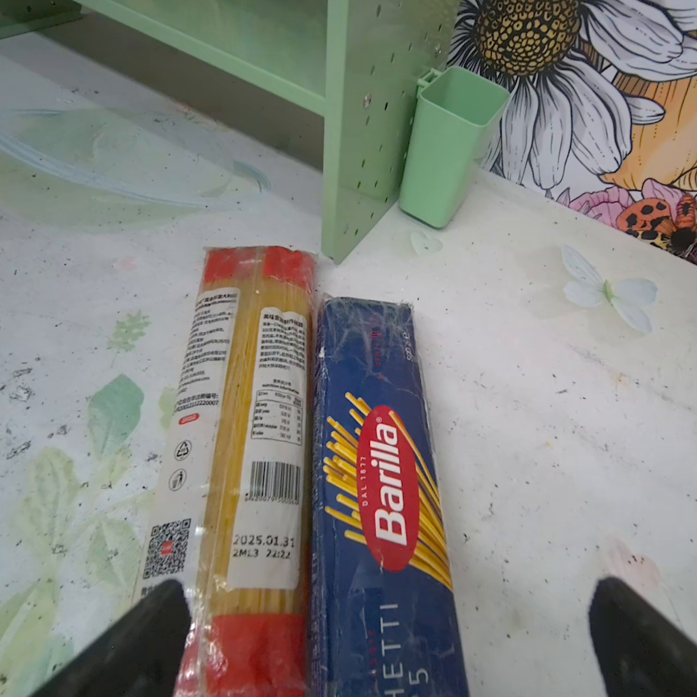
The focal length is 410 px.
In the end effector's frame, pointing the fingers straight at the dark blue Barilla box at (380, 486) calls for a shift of 0.2 centimetres to the left and 6.2 centimetres down.
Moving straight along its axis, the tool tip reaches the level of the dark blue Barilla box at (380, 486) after 10.4 centimetres.
